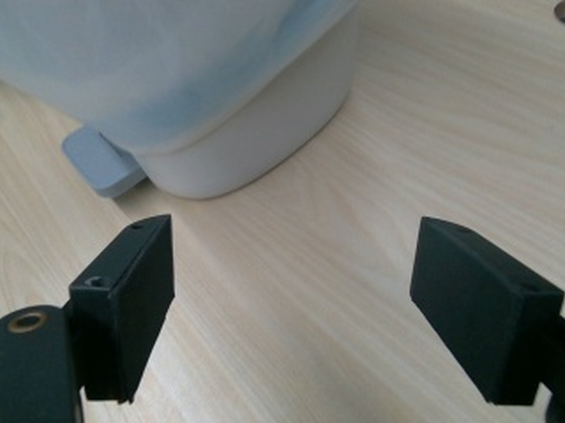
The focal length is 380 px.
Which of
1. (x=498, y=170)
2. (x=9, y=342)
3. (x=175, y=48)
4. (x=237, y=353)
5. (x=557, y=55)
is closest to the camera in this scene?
(x=9, y=342)

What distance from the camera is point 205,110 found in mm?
174

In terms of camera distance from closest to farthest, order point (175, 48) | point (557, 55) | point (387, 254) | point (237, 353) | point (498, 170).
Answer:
point (175, 48)
point (237, 353)
point (387, 254)
point (498, 170)
point (557, 55)

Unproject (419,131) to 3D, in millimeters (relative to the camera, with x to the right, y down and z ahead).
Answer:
(91, -54, 265)

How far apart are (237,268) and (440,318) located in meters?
0.145

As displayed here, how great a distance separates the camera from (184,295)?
8.57 inches

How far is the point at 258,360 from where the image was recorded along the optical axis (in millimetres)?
195

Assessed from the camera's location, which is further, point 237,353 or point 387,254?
point 387,254

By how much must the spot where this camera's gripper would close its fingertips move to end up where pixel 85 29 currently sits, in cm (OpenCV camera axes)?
(-7.0, -7.3, 1.7)

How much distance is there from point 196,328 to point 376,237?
0.114m

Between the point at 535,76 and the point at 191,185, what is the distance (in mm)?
252

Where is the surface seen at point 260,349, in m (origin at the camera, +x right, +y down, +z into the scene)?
(-0.012, 0.072, 0.198)

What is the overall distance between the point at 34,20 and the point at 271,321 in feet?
0.552

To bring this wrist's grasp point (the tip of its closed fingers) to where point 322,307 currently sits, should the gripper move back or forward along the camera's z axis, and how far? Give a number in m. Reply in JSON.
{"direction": "forward", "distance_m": 0.094}

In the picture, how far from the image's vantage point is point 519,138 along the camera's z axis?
0.254 m

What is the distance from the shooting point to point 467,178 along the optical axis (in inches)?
9.50

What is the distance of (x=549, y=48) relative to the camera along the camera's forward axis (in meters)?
0.296

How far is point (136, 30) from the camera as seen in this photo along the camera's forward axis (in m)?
0.133

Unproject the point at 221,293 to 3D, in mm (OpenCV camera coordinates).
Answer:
(-35, 47, 216)

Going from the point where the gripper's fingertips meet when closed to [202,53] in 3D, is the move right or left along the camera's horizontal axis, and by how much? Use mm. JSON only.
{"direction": "left", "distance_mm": 32}

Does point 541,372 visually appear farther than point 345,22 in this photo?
No

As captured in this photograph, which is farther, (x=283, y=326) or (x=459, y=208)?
(x=459, y=208)

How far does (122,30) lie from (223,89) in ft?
0.154

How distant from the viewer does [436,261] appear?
9.5 cm

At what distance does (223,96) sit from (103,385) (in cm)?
13.2

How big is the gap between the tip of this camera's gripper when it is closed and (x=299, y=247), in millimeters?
116

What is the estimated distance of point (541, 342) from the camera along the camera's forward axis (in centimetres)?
7.2
